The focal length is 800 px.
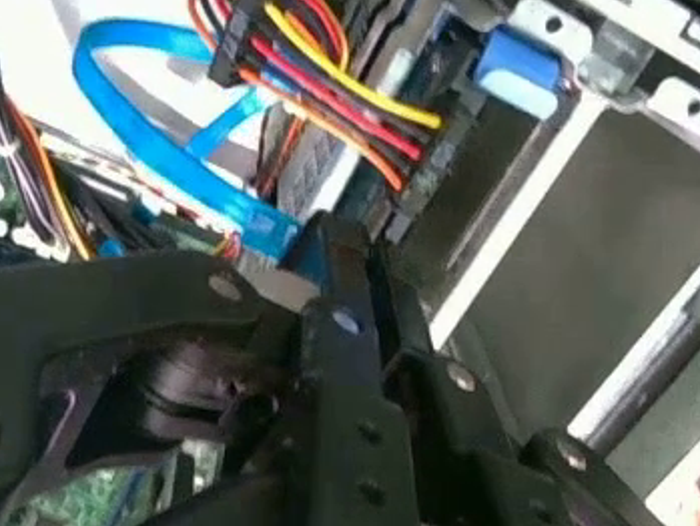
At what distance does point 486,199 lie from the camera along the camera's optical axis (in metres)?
0.180

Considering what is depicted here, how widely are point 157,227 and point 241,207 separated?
128 millimetres

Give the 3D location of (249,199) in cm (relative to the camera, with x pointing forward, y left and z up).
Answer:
(15.9, 2.0, 1.2)

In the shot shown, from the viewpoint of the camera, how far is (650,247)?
0.723 feet

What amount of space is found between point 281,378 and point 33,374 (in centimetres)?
4.3

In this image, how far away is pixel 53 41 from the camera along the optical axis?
30.4cm

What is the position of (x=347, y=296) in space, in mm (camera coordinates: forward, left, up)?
(126, 0, -5)

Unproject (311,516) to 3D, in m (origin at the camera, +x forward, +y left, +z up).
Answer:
(0.073, 0.004, -0.024)

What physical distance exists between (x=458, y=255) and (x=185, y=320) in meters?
0.099

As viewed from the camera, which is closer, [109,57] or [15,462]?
[15,462]

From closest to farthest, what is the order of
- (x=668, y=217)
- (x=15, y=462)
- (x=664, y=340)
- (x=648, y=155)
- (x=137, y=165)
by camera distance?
1. (x=15, y=462)
2. (x=664, y=340)
3. (x=668, y=217)
4. (x=648, y=155)
5. (x=137, y=165)

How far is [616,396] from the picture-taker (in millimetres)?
189

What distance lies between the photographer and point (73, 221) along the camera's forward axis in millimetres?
263

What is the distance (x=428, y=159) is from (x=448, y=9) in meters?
0.032

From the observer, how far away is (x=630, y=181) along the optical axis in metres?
0.249

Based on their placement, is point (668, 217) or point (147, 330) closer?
point (147, 330)

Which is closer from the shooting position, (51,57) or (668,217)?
(668,217)

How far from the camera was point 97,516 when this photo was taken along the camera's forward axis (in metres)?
0.387

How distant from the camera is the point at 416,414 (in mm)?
121

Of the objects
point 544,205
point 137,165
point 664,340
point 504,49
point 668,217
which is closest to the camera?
point 504,49

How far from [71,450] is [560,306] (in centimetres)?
18.8

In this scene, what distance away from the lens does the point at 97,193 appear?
269 millimetres

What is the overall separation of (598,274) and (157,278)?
0.559 feet
